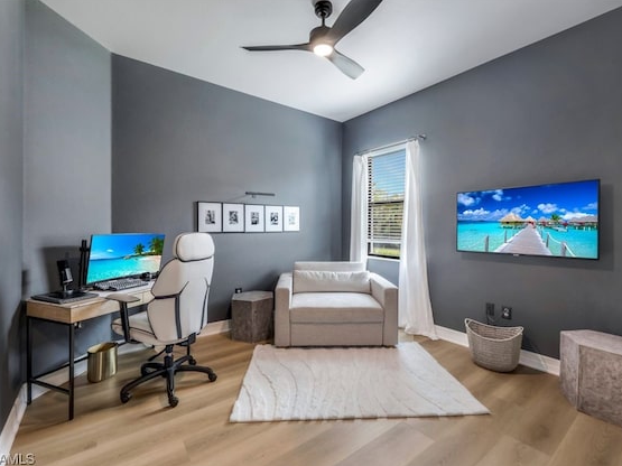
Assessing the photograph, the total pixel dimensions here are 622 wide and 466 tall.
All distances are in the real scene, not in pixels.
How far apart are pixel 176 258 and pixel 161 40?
198 centimetres

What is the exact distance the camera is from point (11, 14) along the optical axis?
1.85 metres

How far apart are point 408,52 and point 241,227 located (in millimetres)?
2558

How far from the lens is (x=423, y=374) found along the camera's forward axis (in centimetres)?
240

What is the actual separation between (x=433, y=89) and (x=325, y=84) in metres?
1.24

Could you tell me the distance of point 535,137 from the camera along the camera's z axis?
2.55m

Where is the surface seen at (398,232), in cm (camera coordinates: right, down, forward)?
(118, -1, 393)

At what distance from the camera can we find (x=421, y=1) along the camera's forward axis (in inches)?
82.2

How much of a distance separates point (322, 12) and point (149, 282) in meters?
2.53

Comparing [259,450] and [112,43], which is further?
[112,43]

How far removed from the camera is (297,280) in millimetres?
3524

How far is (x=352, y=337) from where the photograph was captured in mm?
2921

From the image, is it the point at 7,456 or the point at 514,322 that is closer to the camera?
the point at 7,456

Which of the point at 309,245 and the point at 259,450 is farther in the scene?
the point at 309,245

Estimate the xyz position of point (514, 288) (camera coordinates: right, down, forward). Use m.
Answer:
(1.89, 0.51, 2.69)

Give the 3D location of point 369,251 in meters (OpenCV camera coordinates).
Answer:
(0.86, 0.27, 4.32)

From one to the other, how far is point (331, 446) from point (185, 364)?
154 cm

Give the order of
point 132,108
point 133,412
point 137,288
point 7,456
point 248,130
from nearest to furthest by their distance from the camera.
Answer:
point 7,456 < point 133,412 < point 137,288 < point 132,108 < point 248,130

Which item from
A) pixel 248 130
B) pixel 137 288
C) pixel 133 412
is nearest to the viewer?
pixel 133 412

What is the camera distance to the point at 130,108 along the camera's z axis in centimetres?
288

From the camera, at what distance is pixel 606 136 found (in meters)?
2.17

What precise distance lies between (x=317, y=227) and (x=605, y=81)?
10.7 feet

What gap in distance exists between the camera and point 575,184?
88.7 inches
